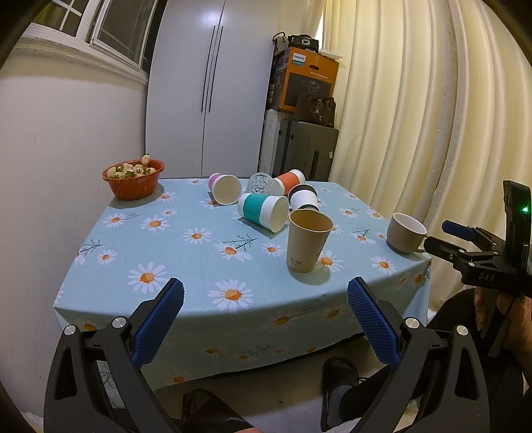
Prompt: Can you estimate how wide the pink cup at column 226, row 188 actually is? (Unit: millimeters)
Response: 79 mm

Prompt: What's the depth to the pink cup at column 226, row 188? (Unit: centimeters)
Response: 48.6 cm

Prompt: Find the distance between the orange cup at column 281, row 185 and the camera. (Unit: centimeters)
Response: 55.7 cm

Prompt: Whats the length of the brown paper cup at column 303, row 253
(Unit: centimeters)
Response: 10.3 cm

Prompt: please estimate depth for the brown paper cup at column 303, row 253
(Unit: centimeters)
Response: 30.6 cm

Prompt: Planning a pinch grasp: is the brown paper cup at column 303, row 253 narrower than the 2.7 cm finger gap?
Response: no

